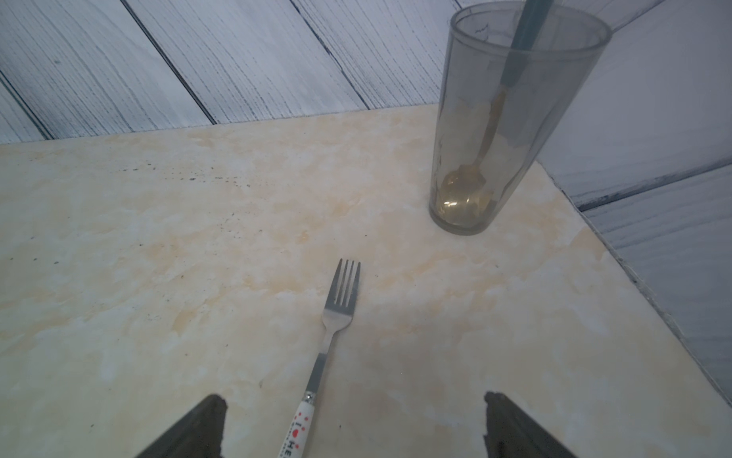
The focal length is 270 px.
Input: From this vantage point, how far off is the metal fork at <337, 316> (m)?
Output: Roughly 0.195 m from the viewpoint.
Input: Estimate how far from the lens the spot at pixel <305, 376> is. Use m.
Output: That's 0.172 m.
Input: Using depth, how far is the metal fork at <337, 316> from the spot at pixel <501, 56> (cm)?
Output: That's roughly 17.7 cm.
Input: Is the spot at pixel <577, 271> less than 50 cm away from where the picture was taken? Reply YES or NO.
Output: YES
